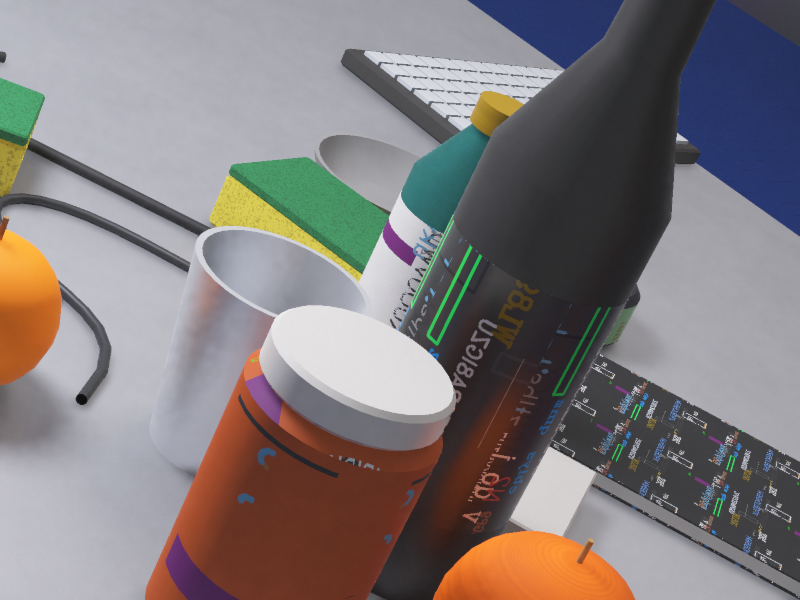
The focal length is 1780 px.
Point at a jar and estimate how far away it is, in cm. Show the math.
Location: (310, 465)
Edge pixels: (212, 438), (404, 523)
Size in the image = sqrt((404 - 212)**2 + (523 - 438)**2) = 210 px
Actual size ~ 7.3 cm
Distance = focal length * actual size / size in the image = 1780 * 7.3 / 210 = 61.9 cm
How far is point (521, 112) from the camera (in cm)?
67.1
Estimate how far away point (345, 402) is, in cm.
58.0
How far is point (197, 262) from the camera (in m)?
0.714
